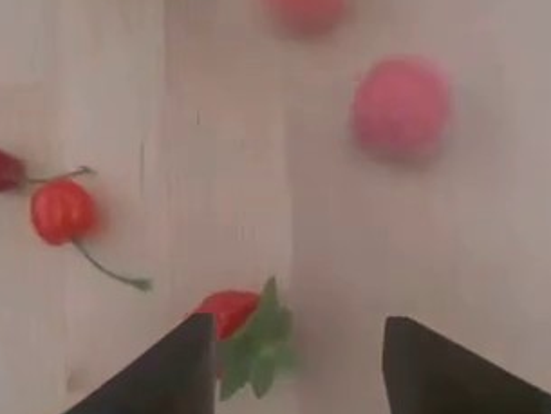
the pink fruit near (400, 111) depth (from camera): 177mm
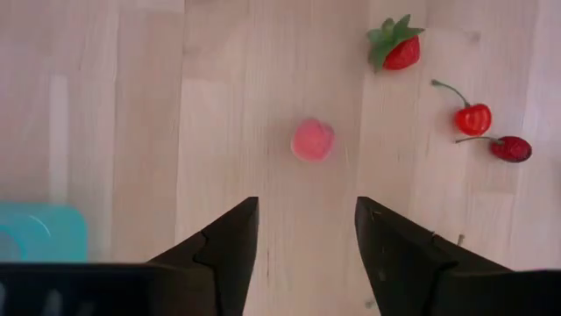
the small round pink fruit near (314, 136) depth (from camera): 199mm
